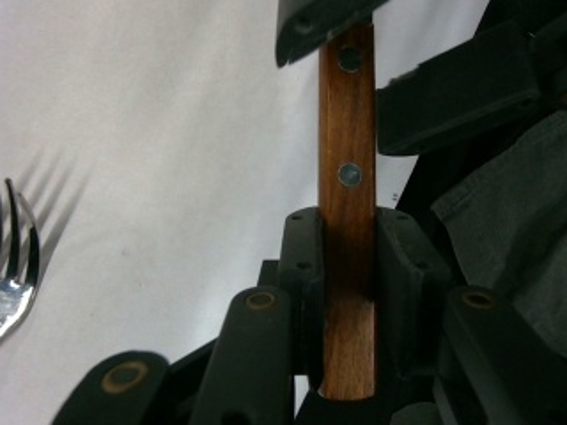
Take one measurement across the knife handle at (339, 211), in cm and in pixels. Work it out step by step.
Real span ≈ 1.3 cm
Endpoints: (319, 211), (374, 211)
Apparent span = 374 - 319 = 55 px
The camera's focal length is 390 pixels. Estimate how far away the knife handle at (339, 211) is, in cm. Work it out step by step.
Distance = focal length × real span / apparent span = 390 × 1.3 / 55 = 9.2 cm
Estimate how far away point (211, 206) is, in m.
0.147
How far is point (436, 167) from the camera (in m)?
0.215
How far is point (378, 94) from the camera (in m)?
0.116
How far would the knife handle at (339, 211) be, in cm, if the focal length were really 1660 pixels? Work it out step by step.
Distance = focal length × real span / apparent span = 1660 × 1.3 / 55 = 39.2 cm
